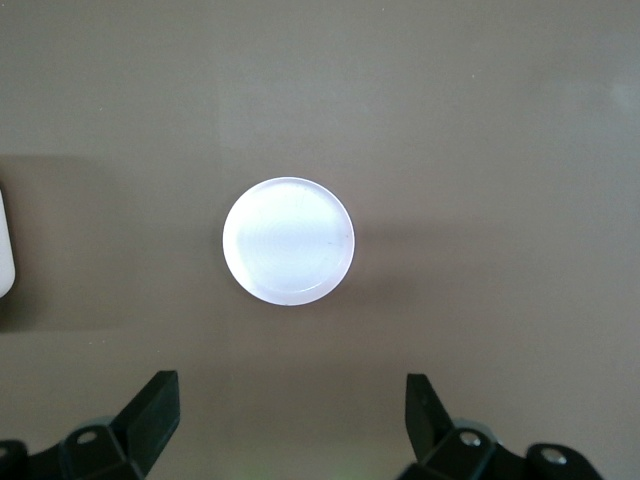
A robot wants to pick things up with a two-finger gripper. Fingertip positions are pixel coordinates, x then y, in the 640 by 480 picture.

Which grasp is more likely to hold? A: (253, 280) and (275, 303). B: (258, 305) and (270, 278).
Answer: B

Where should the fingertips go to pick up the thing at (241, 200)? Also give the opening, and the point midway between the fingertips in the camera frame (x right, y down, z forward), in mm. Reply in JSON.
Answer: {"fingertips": [[241, 296], [260, 268]], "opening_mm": 52, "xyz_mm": [-105, 61, 570]}

